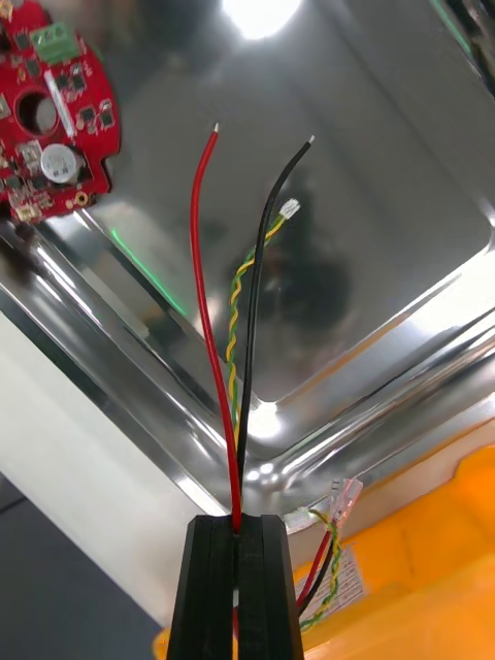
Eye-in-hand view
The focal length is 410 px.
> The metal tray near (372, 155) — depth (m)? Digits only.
0.184
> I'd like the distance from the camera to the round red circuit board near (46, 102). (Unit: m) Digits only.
0.191
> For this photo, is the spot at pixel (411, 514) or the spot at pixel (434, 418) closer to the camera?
spot at pixel (434, 418)
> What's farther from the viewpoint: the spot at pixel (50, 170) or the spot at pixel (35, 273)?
spot at pixel (35, 273)
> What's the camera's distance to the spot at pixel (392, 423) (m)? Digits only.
0.207
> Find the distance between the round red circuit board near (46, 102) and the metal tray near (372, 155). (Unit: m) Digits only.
0.155
